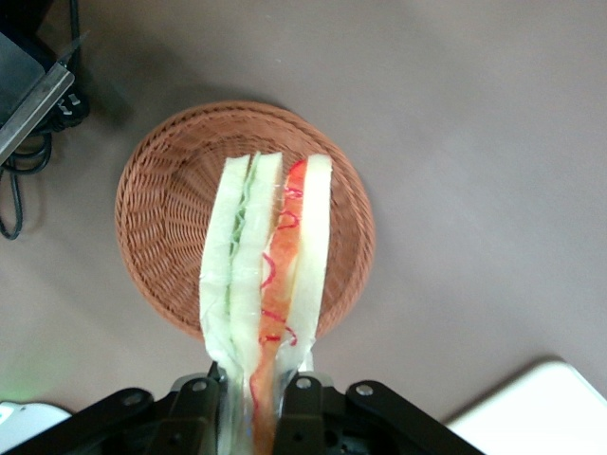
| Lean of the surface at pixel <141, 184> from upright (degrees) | 33° |
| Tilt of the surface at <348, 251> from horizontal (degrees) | 58° |
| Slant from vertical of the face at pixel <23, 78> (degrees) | 63° |
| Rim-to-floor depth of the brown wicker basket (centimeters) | 4.3 cm |
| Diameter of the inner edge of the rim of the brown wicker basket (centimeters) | 26.7 cm |
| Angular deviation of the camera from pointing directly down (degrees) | 18° |
